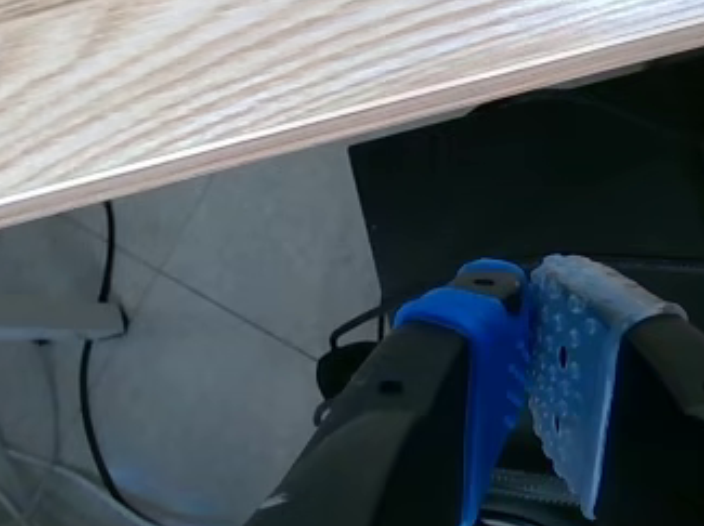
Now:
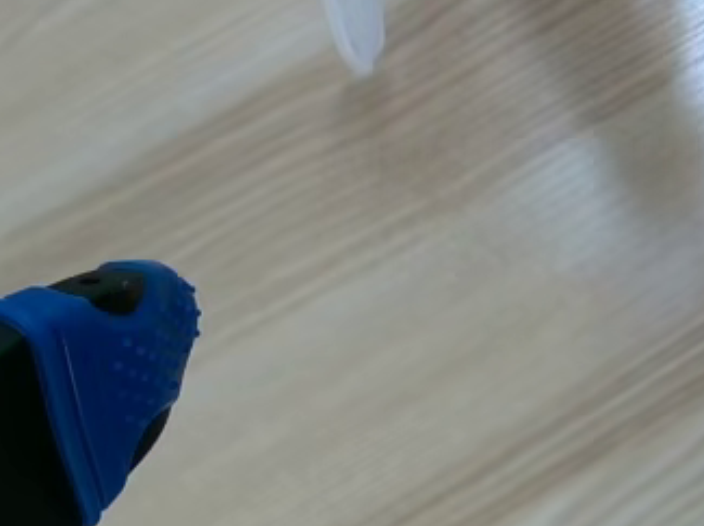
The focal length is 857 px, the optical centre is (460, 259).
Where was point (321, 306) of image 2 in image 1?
out of view
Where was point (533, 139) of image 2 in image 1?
out of view
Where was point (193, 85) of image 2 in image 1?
out of view
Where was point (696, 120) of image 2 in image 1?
out of view
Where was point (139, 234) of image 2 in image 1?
out of view
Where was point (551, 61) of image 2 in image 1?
out of view
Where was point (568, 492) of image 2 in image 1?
out of view
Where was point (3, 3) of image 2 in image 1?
out of view
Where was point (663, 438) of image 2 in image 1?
out of view
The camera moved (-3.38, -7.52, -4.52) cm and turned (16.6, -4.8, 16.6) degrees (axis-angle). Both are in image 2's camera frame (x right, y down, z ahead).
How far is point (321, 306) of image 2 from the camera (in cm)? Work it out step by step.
In image 1: out of view, so can't triangulate
Depth ≈ 26.0 cm
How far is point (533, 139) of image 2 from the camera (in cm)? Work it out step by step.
In image 1: out of view, so can't triangulate
Depth ≈ 26.5 cm
